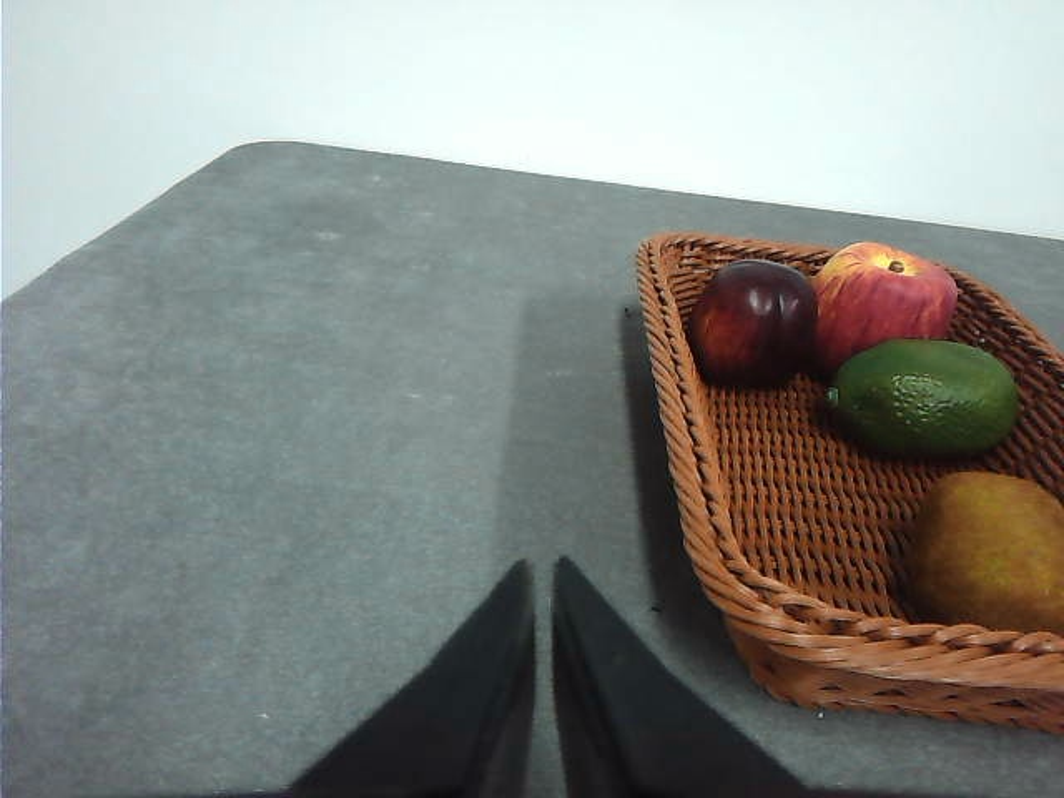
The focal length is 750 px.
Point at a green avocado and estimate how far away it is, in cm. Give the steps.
Location: (923, 396)
Opposite edges: (921, 339), (921, 458)
Span in the image = 458 − 339 = 119 px
Real span ≈ 5.3 cm
Distance = focal length × real span ÷ span in the image = 750 × 5.3 ÷ 119 = 33.4 cm
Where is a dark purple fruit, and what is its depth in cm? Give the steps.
Location: (752, 320)
Opposite edges: (752, 260), (752, 386)
Span in the image = 386 − 260 = 126 px
Real span ≈ 6.3 cm
Distance = focal length × real span ÷ span in the image = 750 × 6.3 ÷ 126 = 37.5 cm
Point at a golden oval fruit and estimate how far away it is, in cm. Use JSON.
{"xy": [990, 549], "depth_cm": 24.0}
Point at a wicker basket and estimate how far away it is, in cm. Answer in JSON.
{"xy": [798, 624], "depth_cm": 19.5}
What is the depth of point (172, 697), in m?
0.222
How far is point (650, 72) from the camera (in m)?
0.654
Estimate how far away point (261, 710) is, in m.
0.222
